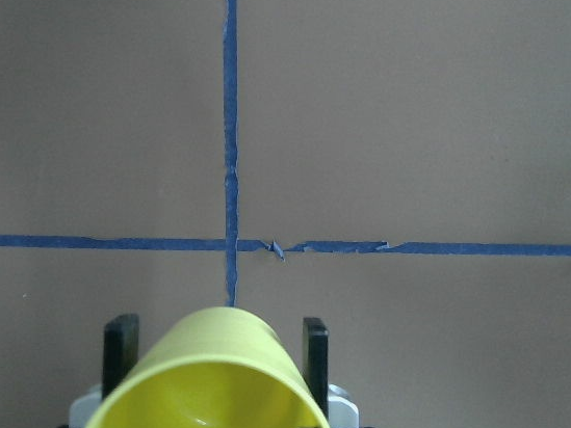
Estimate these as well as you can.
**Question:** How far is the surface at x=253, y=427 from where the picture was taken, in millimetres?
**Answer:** 209 millimetres

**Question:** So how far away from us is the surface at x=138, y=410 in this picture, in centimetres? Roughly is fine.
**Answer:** 19 centimetres

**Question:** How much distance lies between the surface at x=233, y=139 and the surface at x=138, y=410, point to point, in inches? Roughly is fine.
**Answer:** 9 inches

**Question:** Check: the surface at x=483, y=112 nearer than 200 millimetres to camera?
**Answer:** no

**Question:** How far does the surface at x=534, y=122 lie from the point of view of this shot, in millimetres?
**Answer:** 368 millimetres

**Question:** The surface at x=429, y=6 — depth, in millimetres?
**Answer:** 343 millimetres

